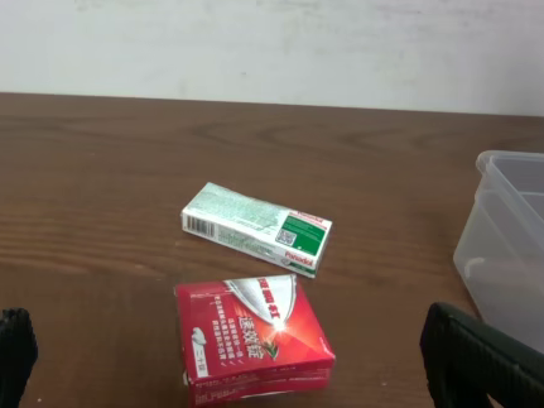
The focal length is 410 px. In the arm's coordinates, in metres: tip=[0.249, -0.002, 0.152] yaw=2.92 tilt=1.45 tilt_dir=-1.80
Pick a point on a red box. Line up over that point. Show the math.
Red box: at (256, 349)
Where the gripper would land: below the picture
Offset right in the picture ≈ 0.030 m
Offset up in the picture ≈ 0.082 m
Picture right, in the arm's axes = (cos(yaw), sin(yaw)) = (cos(2.92), sin(2.92)) = (-0.976, 0.220)
Picture up, in the arm's axes = (-sin(yaw), cos(yaw)) = (-0.220, -0.976)
Move = offset right × picture right + offset up × picture up = 0.030 × (-0.976, 0.220) + 0.082 × (-0.220, -0.976) = (-0.047, -0.073) m
Target = tip + move = (0.249, -0.002) + (-0.047, -0.073) = (0.202, -0.075) m
Length of the move = √((-0.047)² + (-0.073)²) = 0.087 m
Lined up before the move (within 0.02 m)? 0.087 ≥ 0.02, so no
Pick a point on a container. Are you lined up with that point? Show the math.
Container: at (537, 255)
Where the gripper would land: below the picture
Offset right in the picture ≈ 0.193 m
Offset up in the picture ≈ 0.115 m
Picture right, in the arm's axes = (cos(yaw), sin(yaw)) = (cos(2.92), sin(2.92)) = (-0.976, 0.220)
Picture up, in the arm's axes = (-sin(yaw), cos(yaw)) = (-0.220, -0.976)
Move = offset right × picture right + offset up × picture up = 0.193 × (-0.976, 0.220) + 0.115 × (-0.220, -0.976) = (-0.214, -0.070) m
Target = tip + move = (0.249, -0.002) + (-0.214, -0.070) = (0.035, -0.072) m
Length of the move = √((-0.214)² + (-0.070)²) = 0.225 m
Lined up (within 0.02 m)? 0.225 ≥ 0.02, so no
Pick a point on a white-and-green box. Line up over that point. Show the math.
White-and-green box: at (261, 229)
Where the gripper would land: below the picture
Offset right in the picture ≈ 0.042 m
Offset up in the picture ≈ 0.195 m
Picture right, in the arm's axes = (cos(yaw), sin(yaw)) = (cos(2.92), sin(2.92)) = (-0.976, 0.220)
Picture up, in the arm's axes = (-sin(yaw), cos(yaw)) = (-0.220, -0.976)
Move = offset right × picture right + offset up × picture up = 0.042 × (-0.976, 0.220) + 0.195 × (-0.220, -0.976) = (-0.084, -0.181) m
Target = tip + move = (0.249, -0.002) + (-0.084, -0.181) = (0.165, -0.183) m
Length of the move = √((-0.084)² + (-0.181)²) = 0.200 m
Lined up before the move (within 0.02 m)? 0.200 ≥ 0.02, so no
